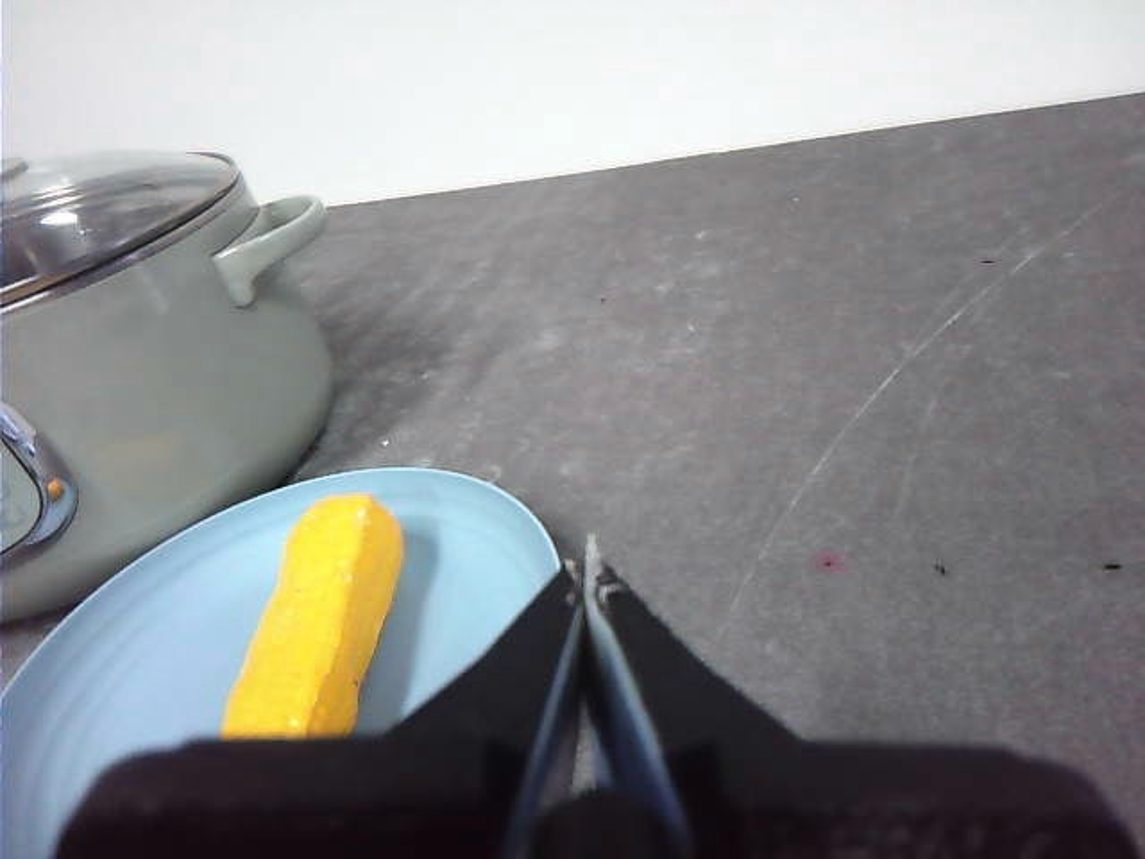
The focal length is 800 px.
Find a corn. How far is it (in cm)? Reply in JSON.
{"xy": [324, 616], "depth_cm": 26.2}
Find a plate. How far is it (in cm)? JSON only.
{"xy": [127, 664], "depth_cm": 30.8}
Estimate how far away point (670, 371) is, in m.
0.42
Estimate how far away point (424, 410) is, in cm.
44.2
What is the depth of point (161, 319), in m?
0.32
